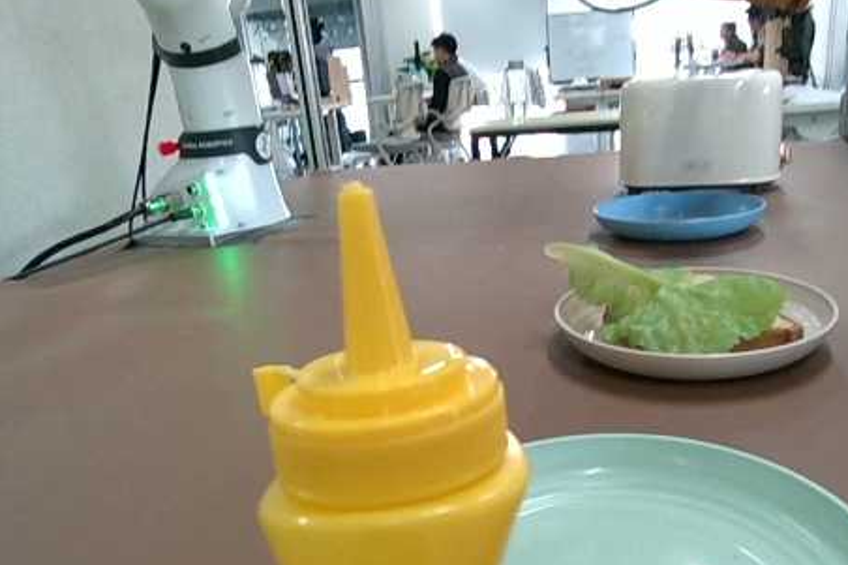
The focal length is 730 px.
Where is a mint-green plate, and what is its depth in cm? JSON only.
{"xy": [689, 552], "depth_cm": 29.8}
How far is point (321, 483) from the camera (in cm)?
9.8
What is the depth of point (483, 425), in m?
0.10
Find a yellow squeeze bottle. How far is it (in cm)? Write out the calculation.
Location: (393, 496)
Opposite edges: (264, 492), (525, 485)
Apparent span = √((525 − 264)² + (492 − 485)²) = 261 px
Physical span ≈ 3.8 cm
Distance = focal length × physical span / apparent span = 730 × 3.8 / 261 = 10.6 cm
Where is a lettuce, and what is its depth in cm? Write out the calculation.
Location: (672, 312)
Opposite edges: (575, 290), (770, 325)
Apparent span = √((770 − 575)² + (325 − 290)²) = 198 px
Physical span ≈ 13.8 cm
Distance = focal length × physical span / apparent span = 730 × 13.8 / 198 = 50.9 cm
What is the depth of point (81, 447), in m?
0.45
